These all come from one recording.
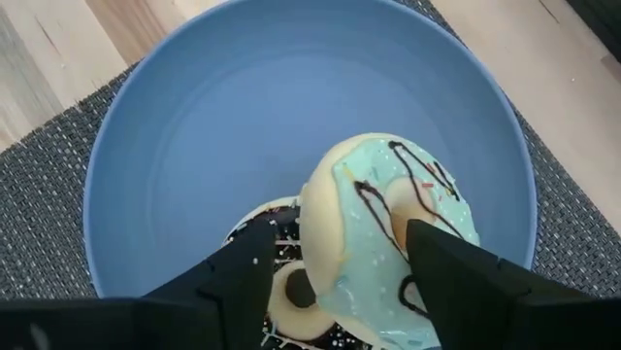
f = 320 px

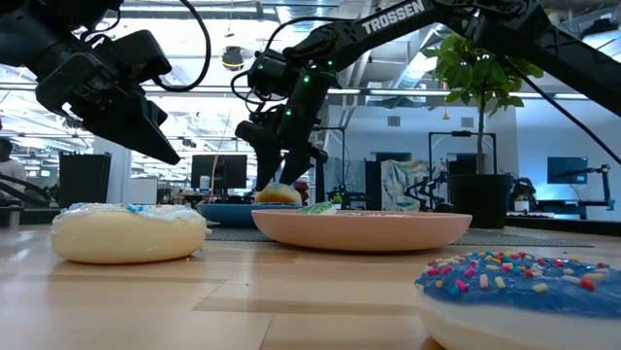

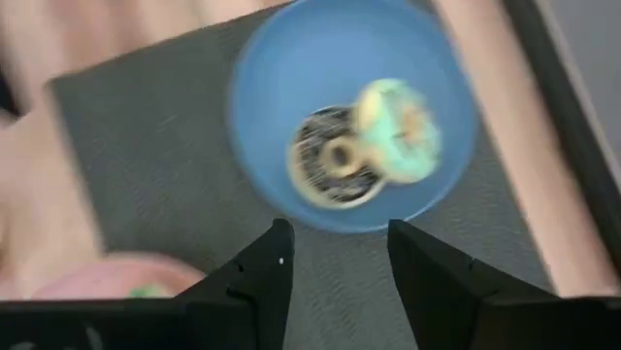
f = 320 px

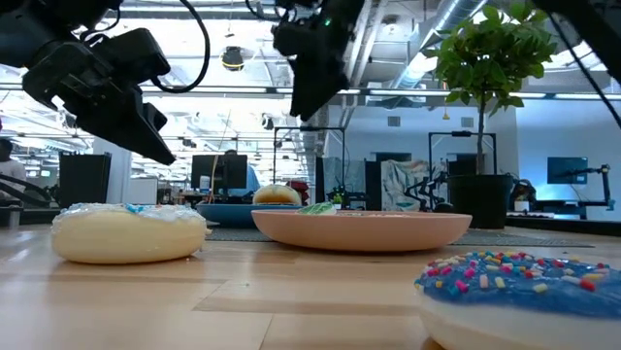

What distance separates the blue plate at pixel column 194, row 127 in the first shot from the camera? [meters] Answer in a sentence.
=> It's about 0.160 meters away.
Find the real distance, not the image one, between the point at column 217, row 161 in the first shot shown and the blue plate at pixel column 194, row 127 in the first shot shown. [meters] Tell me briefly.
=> 0.021 meters or so.
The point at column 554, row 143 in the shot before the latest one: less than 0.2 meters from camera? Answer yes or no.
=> No
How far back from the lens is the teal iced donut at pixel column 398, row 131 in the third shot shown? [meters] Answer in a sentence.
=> The teal iced donut at pixel column 398, row 131 in the third shot shown sits about 0.225 meters away.
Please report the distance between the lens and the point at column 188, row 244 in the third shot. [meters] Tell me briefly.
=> Roughly 0.262 meters.
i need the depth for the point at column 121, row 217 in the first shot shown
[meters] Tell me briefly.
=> Estimated at 0.145 meters.
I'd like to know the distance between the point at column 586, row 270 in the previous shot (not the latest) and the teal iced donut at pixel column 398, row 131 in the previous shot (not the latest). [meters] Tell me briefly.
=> Roughly 0.231 meters in a straight line.
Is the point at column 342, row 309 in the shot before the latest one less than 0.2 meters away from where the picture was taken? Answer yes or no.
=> No
